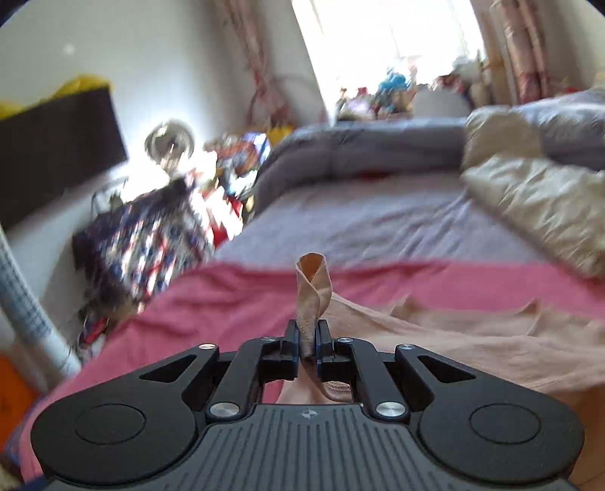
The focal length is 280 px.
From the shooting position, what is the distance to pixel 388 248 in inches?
18.97

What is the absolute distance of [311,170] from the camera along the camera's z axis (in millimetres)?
929

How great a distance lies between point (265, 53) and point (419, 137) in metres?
2.044

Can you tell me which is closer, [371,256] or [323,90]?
[371,256]

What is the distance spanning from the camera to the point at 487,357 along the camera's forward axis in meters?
0.228

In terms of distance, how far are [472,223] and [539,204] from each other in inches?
5.73

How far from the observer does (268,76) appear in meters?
2.108

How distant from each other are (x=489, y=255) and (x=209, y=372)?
1.478ft

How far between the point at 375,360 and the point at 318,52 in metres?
2.760

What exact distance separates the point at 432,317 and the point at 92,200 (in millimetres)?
1632

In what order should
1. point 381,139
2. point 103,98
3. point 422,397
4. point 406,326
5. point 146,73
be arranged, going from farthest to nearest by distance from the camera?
point 146,73 → point 103,98 → point 381,139 → point 406,326 → point 422,397

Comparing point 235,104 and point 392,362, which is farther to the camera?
point 235,104

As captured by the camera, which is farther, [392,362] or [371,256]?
[371,256]

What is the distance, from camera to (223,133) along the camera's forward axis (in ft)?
6.530

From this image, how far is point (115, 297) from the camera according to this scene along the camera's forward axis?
1.135m

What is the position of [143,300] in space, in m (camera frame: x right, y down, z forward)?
(-0.826, 0.202, 1.241)

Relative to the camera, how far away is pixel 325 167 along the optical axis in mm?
913

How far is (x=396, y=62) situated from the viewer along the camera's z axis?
7.460ft

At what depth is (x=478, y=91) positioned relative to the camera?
1.612 metres

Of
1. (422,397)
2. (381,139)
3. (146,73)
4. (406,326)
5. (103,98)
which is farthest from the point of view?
(146,73)

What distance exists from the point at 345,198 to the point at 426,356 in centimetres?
70.5

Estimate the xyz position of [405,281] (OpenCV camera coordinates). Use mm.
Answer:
(137, 31, 388)

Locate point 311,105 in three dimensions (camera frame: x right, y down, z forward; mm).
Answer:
(21, -1342, 2195)
